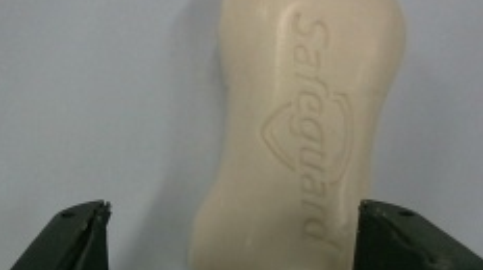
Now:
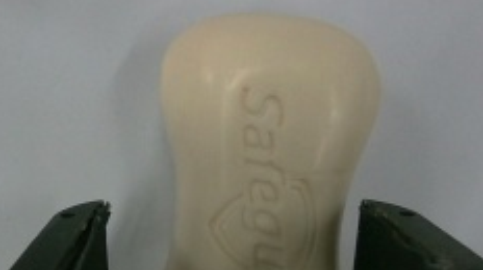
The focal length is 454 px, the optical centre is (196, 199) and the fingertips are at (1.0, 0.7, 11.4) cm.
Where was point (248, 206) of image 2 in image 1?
[295, 114]
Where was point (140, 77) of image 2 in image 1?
[195, 25]
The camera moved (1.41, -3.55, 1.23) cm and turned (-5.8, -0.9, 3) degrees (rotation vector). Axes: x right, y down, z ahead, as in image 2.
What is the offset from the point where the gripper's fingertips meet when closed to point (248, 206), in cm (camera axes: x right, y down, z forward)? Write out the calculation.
In image 1: (295, 114)
Lens distortion: small
Without the rotation = (295, 114) rotated by (5.8, 0.9, -3) degrees = (299, 59)
Shift in y = 59 − 206 = -147 px
Pixels from centre = 59 − 199 = -140 px
Depth = (focal length × move down − pixels from centre × move ahead) / shift = (454 × (-3.55) − (-140) × 1.23) / (-147) = (-1611.7 − (-172.2)) / (-147) = -1439.5 / (-147) = 9.8 cm
Right of the camera = (x − centre x) × depth / focal length = (248 − 196) × 9.8 / 454 = 1.1 cm
Down from the camera = (y − centre y) × depth / focal length = (206 − 199) × 9.8 / 454 = 0.2 cm
From the fingertips = (right, down, depth) − fingertips = (1.1, 0.2, 9.8) − (1.0, 0.7, 11.4) = (0.1, -0.5, -1.6) cm
Is that point where the fingertips would close? maybe
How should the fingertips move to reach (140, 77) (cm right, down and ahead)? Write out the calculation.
In image 1: (195, 25)
Lens distortion: small
Without the rotation = (195, 25) rotated by (5.8, 0.9, -3) degrees = (191, -30)
Shift in y = -30 − 77 = -107 px
Pixels from centre = -30 − 199 = -229 px
Depth = (focal length × move down − pixels from centre × move ahead) / shift = (454 × (-3.55) − (-229) × 1.23) / (-107) = (-1611.7 − (-281.67)) / (-107) = -1330.03 / (-107) = 12.4 cm
Right of the camera = (x − centre x) × depth / focal length = (140 − 196) × 12.4 / 454 = -1.5 cm
Down from the camera = (y − centre y) × depth / focal length = (77 − 199) × 12.4 / 454 = -3.3 cm
From the fingertips = (right, down, depth) − fingertips = (-1.5, -3.3, 12.4) − (1.0, 0.7, 11.4) = (-2.5, -4.0, 1.0) cm
Is that point where the fingertips would close? no
